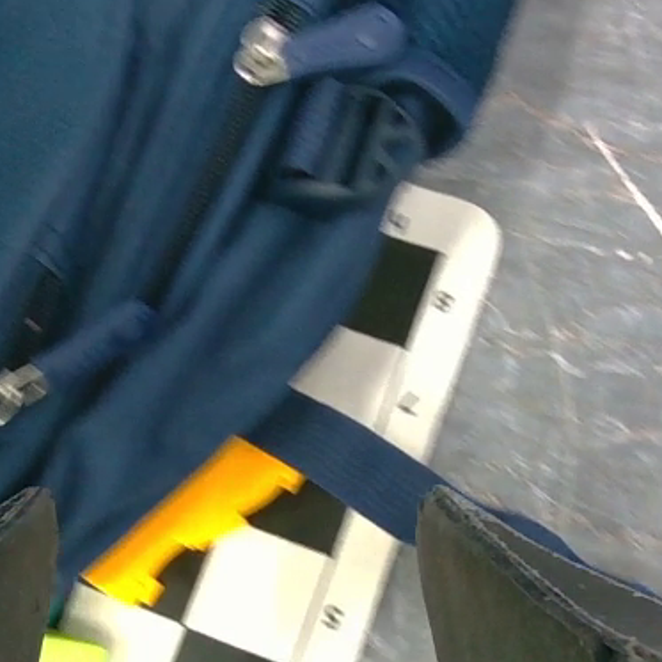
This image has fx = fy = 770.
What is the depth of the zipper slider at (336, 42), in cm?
18.5
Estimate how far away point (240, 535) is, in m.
0.252
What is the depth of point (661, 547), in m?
0.246
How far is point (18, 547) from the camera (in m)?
0.120
